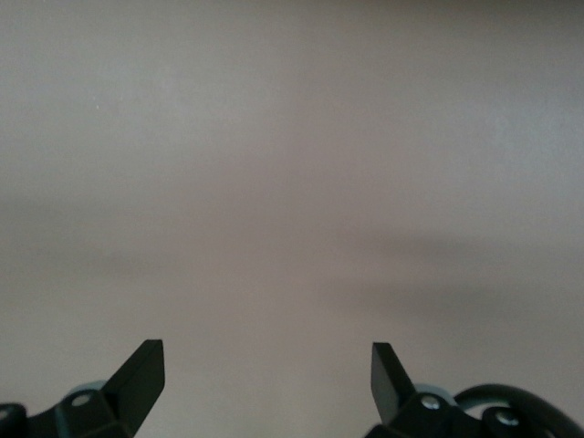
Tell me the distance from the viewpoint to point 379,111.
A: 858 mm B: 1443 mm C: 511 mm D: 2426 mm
C

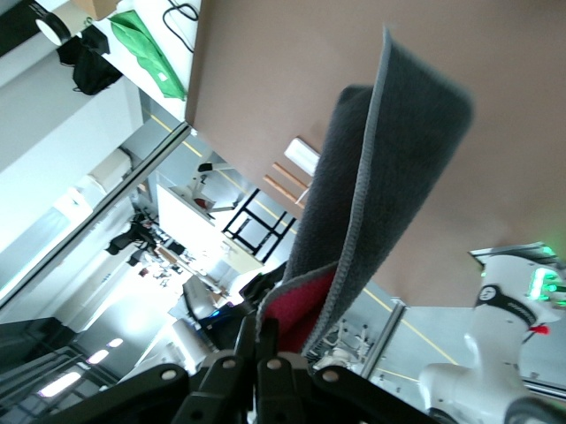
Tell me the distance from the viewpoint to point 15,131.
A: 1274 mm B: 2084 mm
B

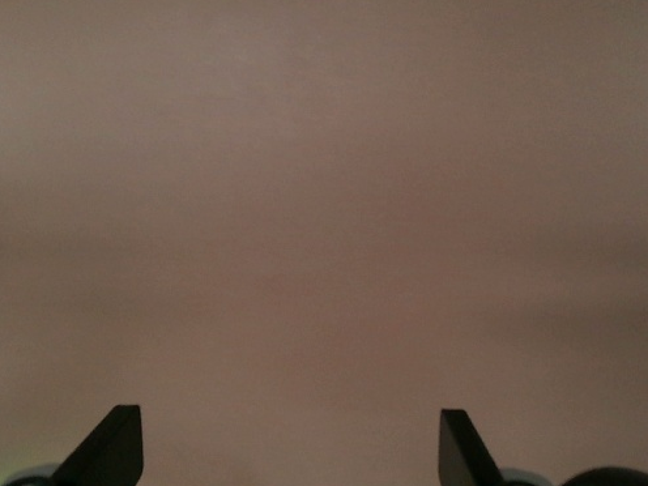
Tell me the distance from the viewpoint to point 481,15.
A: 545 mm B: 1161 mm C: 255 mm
A

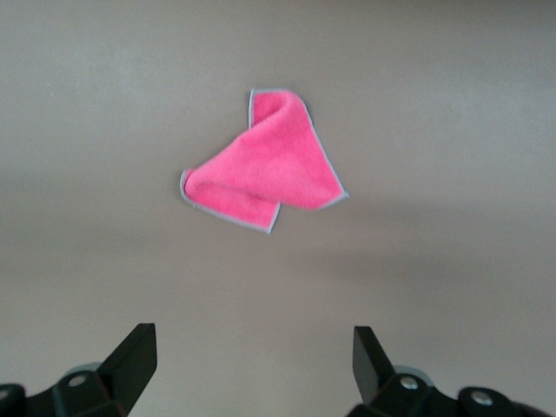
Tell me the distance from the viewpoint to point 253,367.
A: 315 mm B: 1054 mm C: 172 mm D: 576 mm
D

